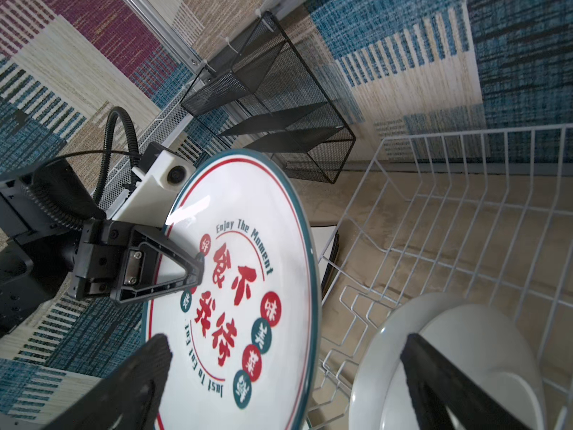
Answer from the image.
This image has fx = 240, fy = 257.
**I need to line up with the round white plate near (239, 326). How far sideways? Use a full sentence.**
For the fingers to line up with the round white plate near (239, 326), the hand should shift 3 centimeters left.

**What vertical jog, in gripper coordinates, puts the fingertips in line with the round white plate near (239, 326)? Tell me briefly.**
You'd move 5 centimeters down.

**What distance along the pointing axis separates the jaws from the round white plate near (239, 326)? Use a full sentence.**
The axial distance from the jaws to the round white plate near (239, 326) is 5 centimeters.

